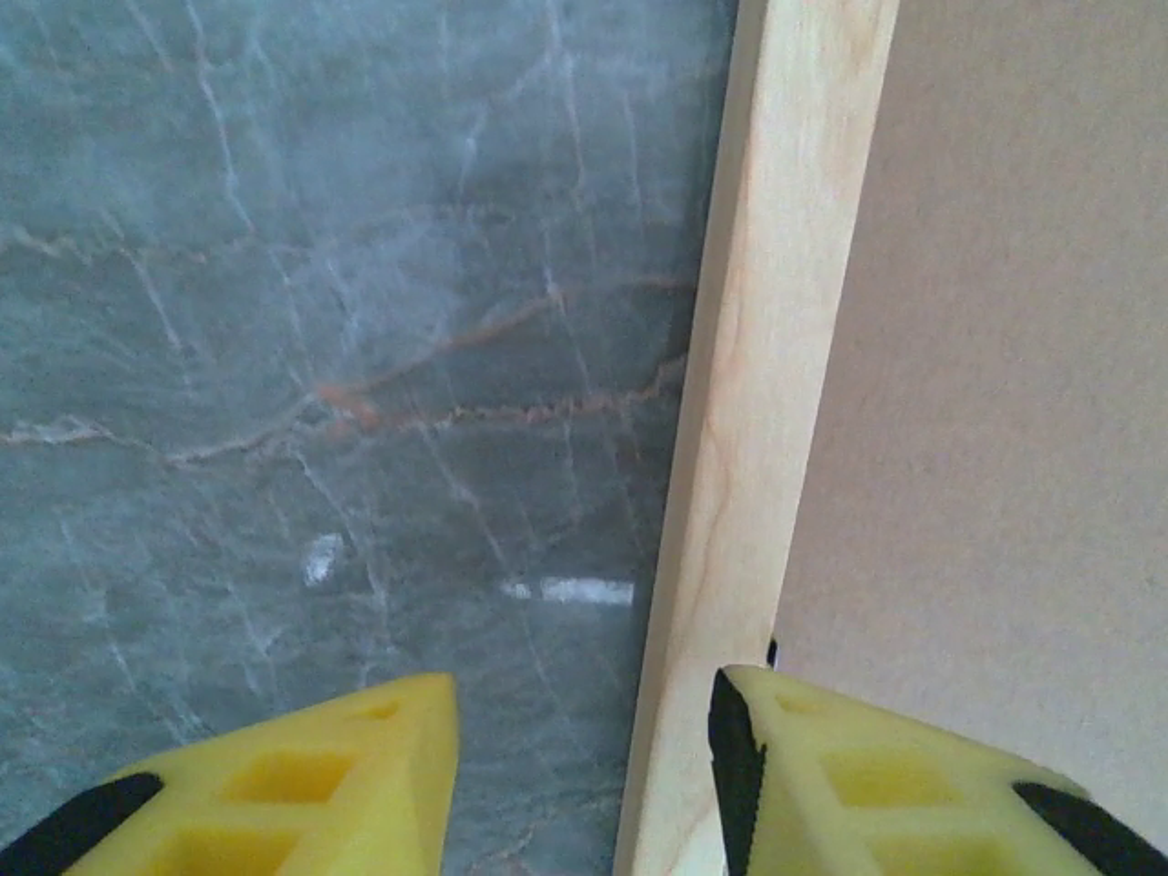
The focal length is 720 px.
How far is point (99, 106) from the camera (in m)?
0.093
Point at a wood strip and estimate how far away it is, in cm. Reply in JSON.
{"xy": [809, 62], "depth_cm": 8.7}
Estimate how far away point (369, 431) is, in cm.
10.8
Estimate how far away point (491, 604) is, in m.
0.117
